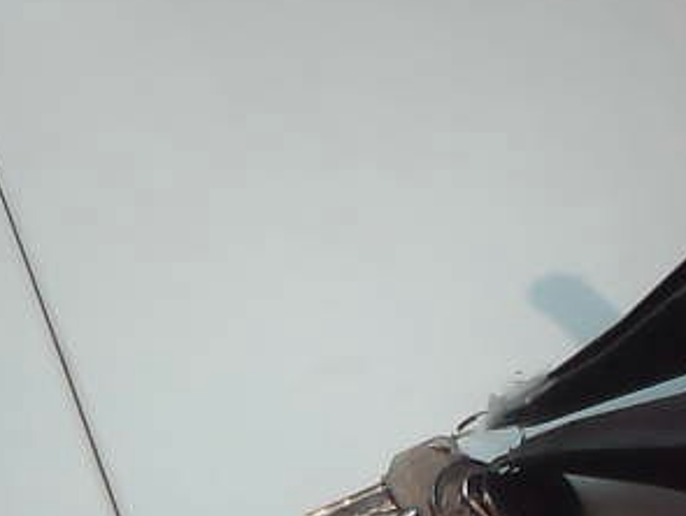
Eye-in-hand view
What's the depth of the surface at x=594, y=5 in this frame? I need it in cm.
Approximately 41.5 centimeters.
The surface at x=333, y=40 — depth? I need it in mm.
Around 408 millimeters.
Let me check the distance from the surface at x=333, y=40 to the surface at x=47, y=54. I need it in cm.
About 10.9 centimeters.
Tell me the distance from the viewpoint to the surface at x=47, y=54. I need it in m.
Somewhere near 0.408 meters.
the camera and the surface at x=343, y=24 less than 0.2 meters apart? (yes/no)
No.
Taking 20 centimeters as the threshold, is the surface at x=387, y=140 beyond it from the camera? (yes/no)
Yes.
